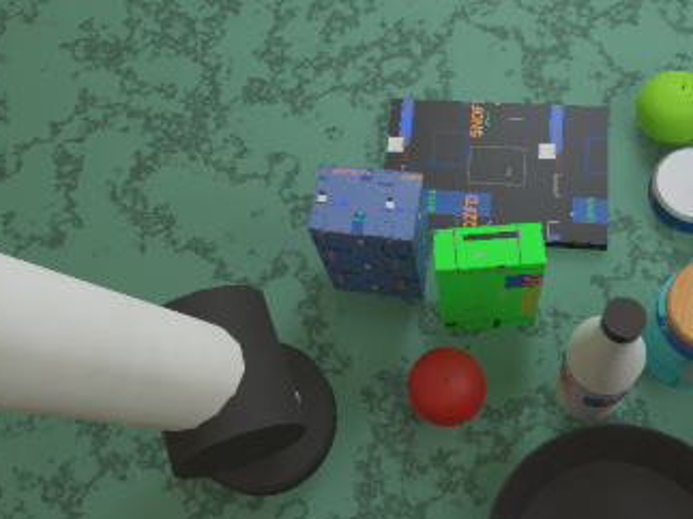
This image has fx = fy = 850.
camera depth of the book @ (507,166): 35.5 inches.
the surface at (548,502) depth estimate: 31.2 inches.
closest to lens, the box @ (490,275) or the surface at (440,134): The box @ (490,275).
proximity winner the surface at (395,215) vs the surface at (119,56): The surface at (395,215).
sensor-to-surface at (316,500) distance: 32.5 inches.
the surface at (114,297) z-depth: 21.4 inches.
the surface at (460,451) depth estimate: 32.4 inches.
